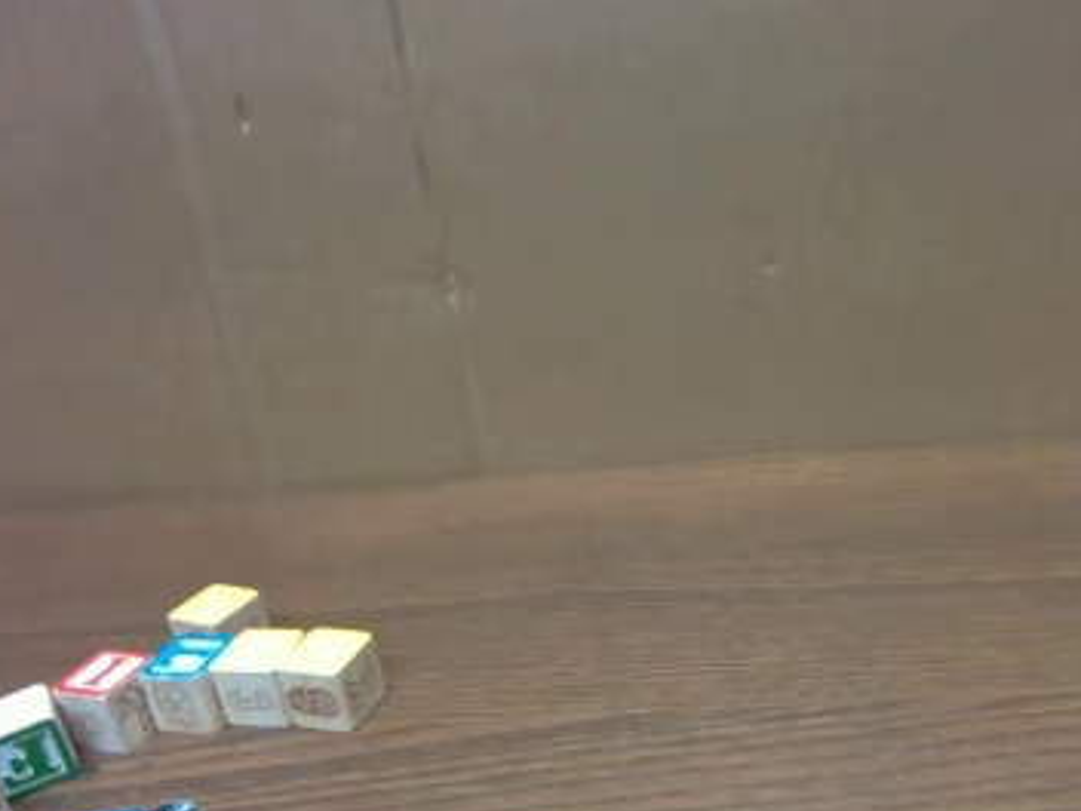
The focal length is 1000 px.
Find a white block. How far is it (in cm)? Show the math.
Pixel: (247, 665)
Edge pixels: (247, 726), (261, 629)
Span in pixels = sqrt((261 - 247)^2 + (726 - 629)^2) = 98 px
Real span: about 4.1 cm
Distance from the camera = focal length * real span / span in pixels = 1000 * 4.1 / 98 = 41.8 cm
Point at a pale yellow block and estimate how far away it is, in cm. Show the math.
Pixel: (225, 606)
Edge pixels: (169, 611), (261, 606)
Span in pixels = sqrt((261 - 169)^2 + (611 - 606)^2) = 92 px
Real span: about 4.1 cm
Distance from the camera = focal length * real span / span in pixels = 1000 * 4.1 / 92 = 44.6 cm
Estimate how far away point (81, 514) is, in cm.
65.0
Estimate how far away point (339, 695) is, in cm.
40.9
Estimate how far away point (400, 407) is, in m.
0.626
